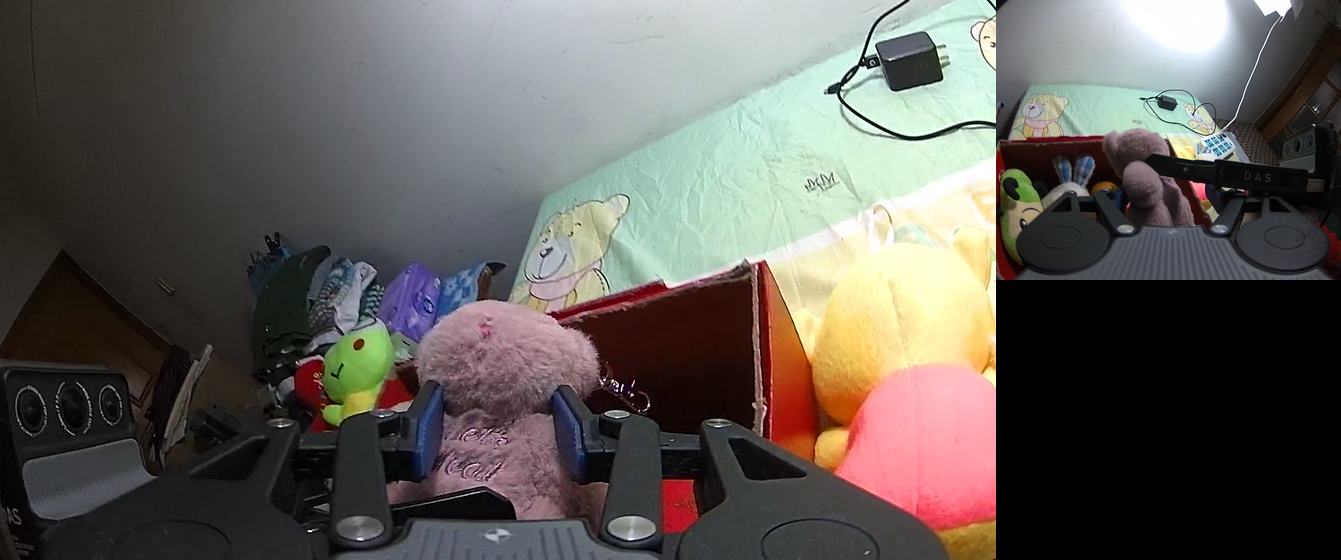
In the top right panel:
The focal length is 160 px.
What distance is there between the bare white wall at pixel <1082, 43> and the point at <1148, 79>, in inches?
12 in
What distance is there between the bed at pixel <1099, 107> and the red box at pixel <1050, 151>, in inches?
12 in
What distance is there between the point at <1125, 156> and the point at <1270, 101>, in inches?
58 in
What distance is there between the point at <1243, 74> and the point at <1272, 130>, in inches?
34 in
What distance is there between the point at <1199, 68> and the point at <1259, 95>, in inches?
27 in
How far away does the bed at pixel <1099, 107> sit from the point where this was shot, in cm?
44 cm
